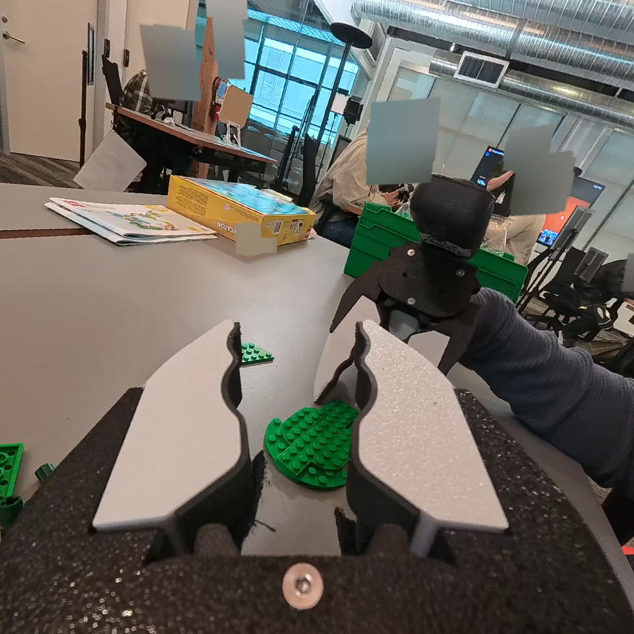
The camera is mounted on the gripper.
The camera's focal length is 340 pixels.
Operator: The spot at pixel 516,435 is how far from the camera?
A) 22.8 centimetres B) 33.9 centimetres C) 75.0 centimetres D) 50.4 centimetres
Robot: B
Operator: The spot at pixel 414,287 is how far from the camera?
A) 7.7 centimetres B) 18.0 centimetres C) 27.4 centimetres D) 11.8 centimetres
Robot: C
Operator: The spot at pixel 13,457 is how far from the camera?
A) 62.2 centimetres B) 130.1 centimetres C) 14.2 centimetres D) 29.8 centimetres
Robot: C
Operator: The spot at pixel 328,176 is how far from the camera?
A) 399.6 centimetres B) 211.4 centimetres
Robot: B
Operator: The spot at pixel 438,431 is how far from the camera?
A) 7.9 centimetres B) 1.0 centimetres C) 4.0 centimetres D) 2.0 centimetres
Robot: A
